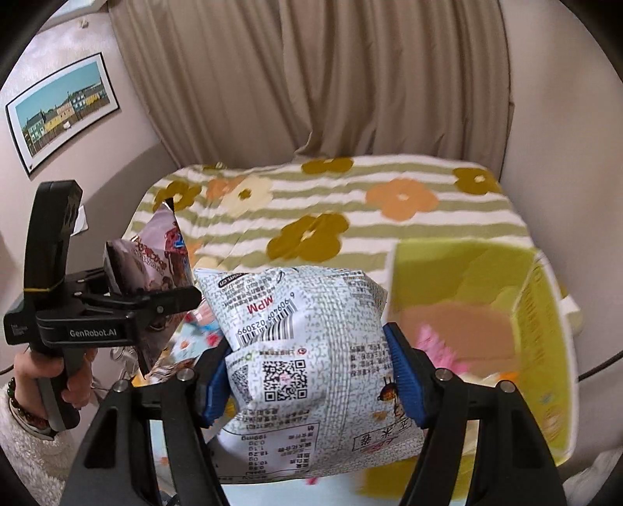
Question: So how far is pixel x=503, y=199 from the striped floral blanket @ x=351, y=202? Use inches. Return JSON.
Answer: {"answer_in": 25.8}

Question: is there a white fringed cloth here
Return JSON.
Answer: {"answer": false}

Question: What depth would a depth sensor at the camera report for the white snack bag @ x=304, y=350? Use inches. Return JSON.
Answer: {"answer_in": 3.3}

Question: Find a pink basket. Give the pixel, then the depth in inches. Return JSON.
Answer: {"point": null, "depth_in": null}

